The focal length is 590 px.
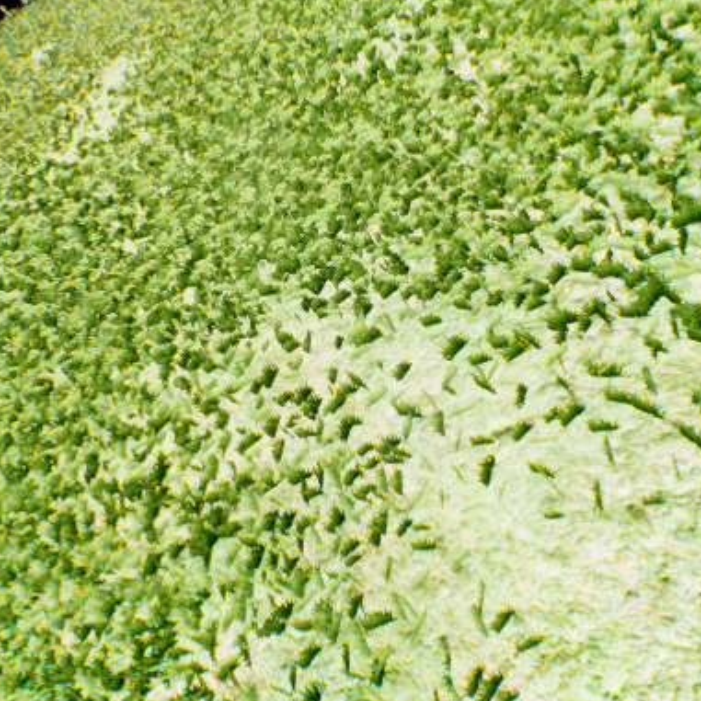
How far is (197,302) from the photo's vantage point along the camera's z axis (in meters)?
3.55

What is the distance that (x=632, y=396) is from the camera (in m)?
1.96

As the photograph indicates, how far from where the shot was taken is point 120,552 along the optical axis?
2.77 meters

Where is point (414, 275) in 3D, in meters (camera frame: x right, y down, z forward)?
(0.30, -0.37, 2.75)

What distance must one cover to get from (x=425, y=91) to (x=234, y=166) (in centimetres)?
152

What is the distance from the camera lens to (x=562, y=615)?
1839 millimetres

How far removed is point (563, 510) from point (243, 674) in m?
1.24

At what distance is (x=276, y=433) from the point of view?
272 cm

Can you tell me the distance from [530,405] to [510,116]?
1571mm

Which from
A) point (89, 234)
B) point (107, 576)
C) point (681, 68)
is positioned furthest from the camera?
point (89, 234)

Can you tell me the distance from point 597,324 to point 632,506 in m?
0.65

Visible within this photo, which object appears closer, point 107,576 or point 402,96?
point 107,576

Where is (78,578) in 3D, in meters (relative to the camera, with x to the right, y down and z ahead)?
(-1.28, 1.04, 2.89)

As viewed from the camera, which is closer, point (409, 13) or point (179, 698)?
point (179, 698)

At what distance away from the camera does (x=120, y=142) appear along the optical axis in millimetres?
5796

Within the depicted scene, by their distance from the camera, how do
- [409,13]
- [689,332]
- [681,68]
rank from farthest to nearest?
[409,13] → [681,68] → [689,332]

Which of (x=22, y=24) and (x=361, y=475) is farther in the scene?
(x=22, y=24)

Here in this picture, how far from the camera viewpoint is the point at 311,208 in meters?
3.41

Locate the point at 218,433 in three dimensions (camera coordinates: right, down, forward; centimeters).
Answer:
(-65, 38, 292)

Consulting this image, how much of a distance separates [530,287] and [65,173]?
5592 mm

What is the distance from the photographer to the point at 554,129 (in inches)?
107

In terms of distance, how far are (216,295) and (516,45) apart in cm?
226

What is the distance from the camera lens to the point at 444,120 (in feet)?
10.8
